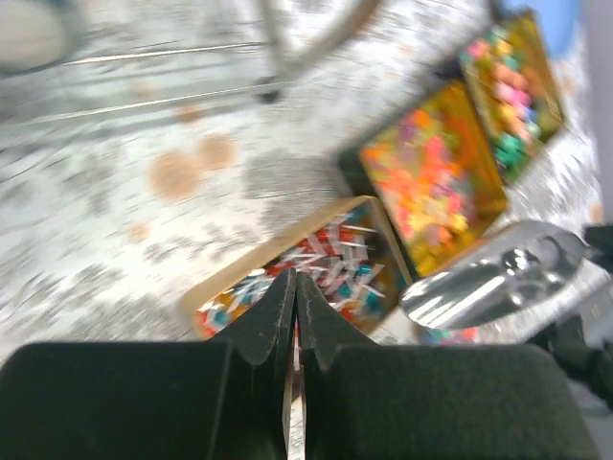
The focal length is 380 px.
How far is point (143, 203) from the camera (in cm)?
29.3
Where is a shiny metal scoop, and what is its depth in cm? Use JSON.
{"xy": [520, 265], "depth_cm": 22.7}
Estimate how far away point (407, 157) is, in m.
0.41
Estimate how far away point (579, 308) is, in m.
0.64
